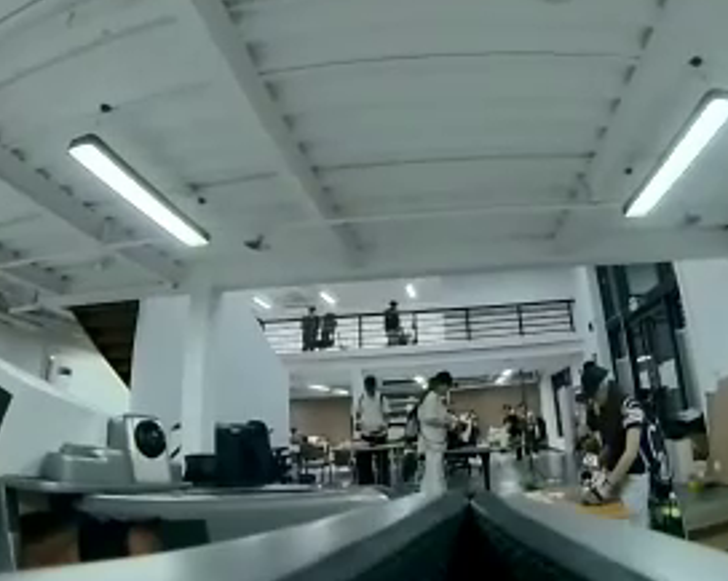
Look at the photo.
Which is the more faraway one, the point at (683, 247) or the point at (528, 65)? Use a full sentence.
From the camera's viewpoint, the farther of the point at (683, 247) and the point at (528, 65) is the point at (683, 247).
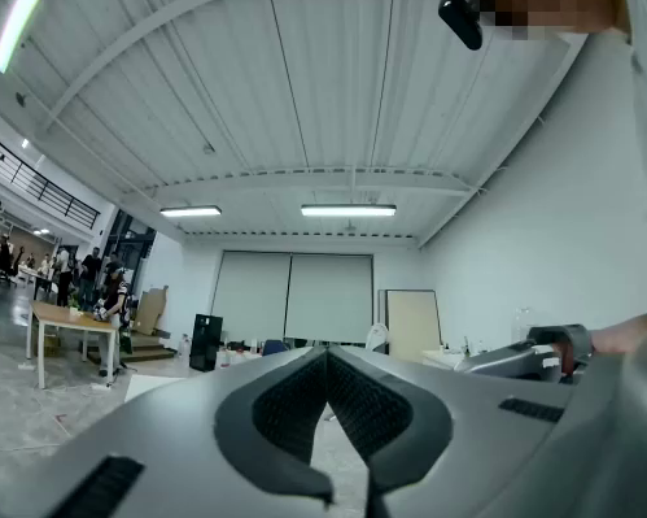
Which is the more faraway one, the point at (329, 200) or the point at (302, 253)? Use a full sentence.
From the camera's viewpoint, the farther of the point at (329, 200) and the point at (302, 253) is the point at (302, 253).
